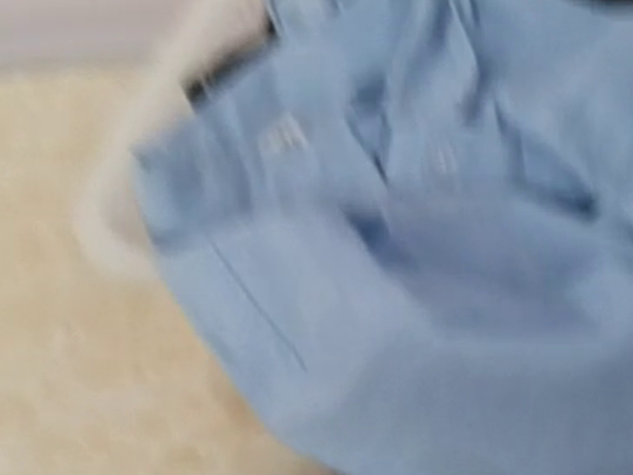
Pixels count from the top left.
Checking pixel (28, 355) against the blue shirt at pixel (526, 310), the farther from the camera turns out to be pixel (28, 355).
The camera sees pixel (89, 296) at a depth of 450 millimetres.
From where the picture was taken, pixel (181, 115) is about 379 millimetres away.
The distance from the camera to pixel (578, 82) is 367 millimetres.
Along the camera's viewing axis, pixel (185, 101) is 383 millimetres out.
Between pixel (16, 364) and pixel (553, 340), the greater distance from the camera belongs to pixel (16, 364).
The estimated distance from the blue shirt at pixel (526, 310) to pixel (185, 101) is 195 millimetres.
